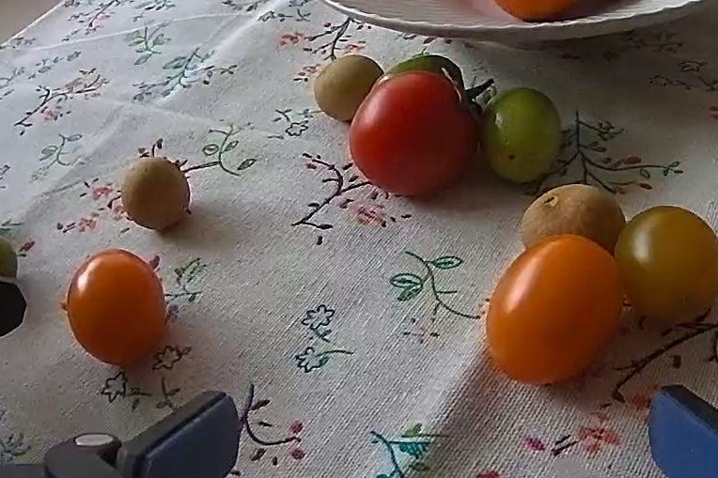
is the green fruit at (x=519, y=134) thinner than 1.2 centimetres across
(Y/N)

N

Which one's nearer, the brown kiwi-like fruit at (x=586, y=210) or the green fruit at (x=519, y=134)?

the brown kiwi-like fruit

